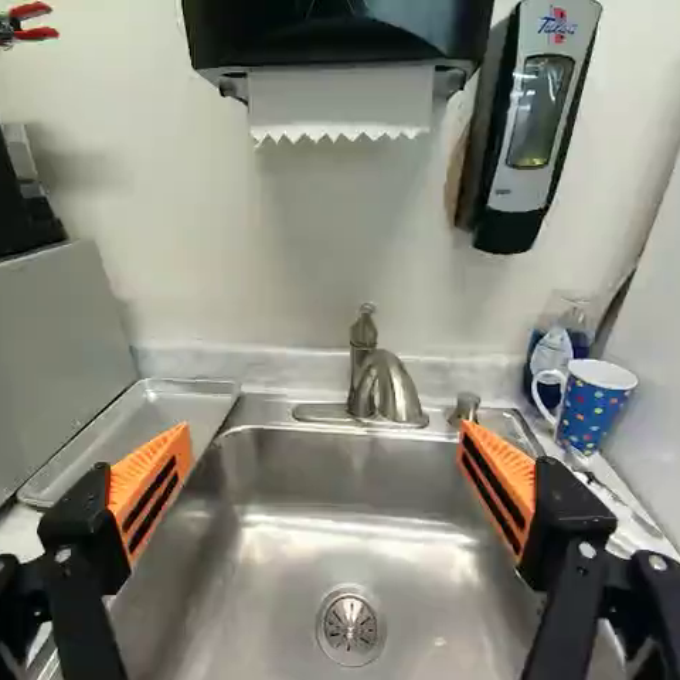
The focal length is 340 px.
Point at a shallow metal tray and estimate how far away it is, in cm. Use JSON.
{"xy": [153, 404], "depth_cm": 70.9}
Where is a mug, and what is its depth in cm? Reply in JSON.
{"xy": [597, 388], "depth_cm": 49.4}
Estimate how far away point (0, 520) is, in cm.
46.0
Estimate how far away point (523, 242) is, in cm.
49.3
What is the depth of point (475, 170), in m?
0.493
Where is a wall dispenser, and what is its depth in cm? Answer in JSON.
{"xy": [540, 48], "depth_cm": 38.6}
